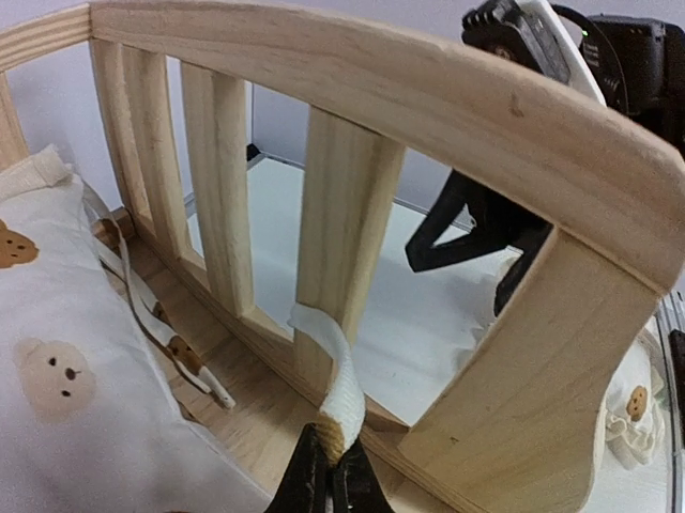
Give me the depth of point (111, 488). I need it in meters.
0.087 m

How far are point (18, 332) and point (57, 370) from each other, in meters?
0.024 m

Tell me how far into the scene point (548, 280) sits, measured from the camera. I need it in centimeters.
7.5 cm

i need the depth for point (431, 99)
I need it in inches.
2.8 in

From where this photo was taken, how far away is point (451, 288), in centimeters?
42.2 cm

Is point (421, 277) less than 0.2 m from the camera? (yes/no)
no

